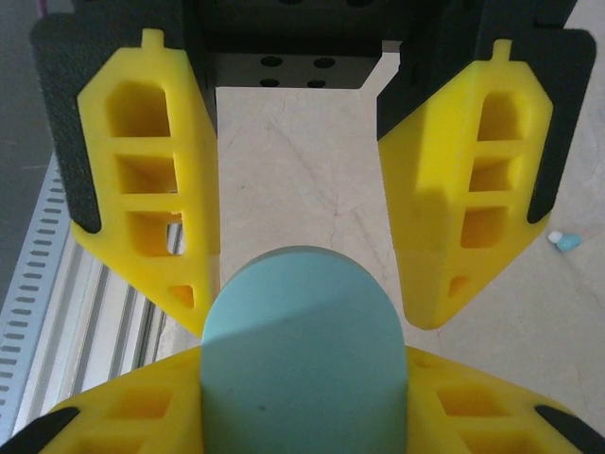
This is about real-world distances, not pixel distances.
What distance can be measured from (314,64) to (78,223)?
7.6 centimetres

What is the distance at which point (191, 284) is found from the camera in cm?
7.7

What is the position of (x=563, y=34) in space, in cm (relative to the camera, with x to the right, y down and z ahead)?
(5.0, -3.6, 6.9)

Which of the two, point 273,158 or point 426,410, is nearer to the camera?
point 426,410

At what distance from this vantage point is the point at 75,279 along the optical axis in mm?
347

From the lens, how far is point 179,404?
0.064m

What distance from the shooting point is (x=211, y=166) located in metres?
0.083

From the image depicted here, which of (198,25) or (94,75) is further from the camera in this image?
(198,25)

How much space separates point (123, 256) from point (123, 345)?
30.4 cm

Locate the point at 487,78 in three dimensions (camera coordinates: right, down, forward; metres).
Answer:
(0.036, -0.028, 0.070)

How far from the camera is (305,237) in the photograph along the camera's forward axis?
0.365 meters

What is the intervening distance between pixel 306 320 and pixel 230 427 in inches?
0.85

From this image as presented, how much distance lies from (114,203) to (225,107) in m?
0.363

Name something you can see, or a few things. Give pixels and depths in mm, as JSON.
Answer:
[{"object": "case", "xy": [305, 358], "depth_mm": 67}]

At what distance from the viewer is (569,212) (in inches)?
14.86

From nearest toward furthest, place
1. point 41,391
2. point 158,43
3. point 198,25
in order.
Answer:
point 158,43 < point 198,25 < point 41,391

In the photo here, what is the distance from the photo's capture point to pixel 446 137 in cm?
7.8

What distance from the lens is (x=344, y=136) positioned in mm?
398
